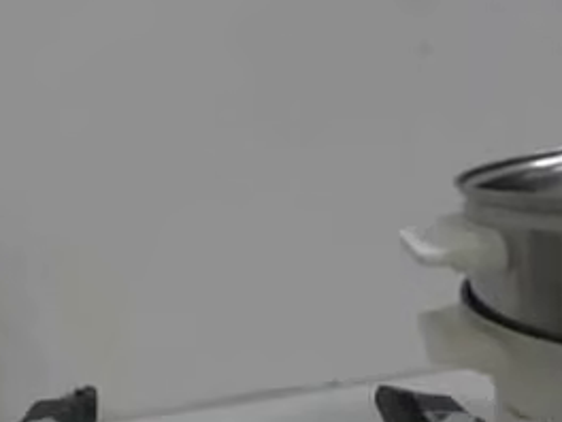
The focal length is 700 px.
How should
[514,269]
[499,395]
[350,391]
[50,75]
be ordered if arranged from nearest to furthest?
[514,269]
[499,395]
[50,75]
[350,391]

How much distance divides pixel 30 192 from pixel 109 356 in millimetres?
187

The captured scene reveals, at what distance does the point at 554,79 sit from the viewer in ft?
2.36

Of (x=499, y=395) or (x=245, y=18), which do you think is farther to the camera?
(x=245, y=18)

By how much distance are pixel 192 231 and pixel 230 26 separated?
202 millimetres

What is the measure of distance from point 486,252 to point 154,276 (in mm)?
408

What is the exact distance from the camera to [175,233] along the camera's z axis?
2.294 feet

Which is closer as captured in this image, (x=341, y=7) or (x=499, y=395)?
(x=499, y=395)

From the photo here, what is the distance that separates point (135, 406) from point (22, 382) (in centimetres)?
12.1

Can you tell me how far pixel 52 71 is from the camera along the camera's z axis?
0.66m

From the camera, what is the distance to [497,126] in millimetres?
719

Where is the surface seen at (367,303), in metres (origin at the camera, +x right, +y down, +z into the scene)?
(0.086, 0.096, 0.732)

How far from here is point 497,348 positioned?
1.252ft

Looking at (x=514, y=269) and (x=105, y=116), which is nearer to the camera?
(x=514, y=269)

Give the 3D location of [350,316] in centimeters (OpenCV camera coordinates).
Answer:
(6.9, 10.9, 73.2)

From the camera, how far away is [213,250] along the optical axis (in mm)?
706

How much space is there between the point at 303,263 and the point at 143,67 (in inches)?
9.88

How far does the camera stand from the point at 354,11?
0.69 meters

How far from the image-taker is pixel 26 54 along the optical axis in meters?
0.66

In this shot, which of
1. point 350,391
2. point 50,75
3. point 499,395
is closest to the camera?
point 499,395

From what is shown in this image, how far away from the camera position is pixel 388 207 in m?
0.72

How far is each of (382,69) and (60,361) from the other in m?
0.44

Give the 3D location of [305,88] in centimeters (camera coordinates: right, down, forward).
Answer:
(2.1, -11.8, 69.3)
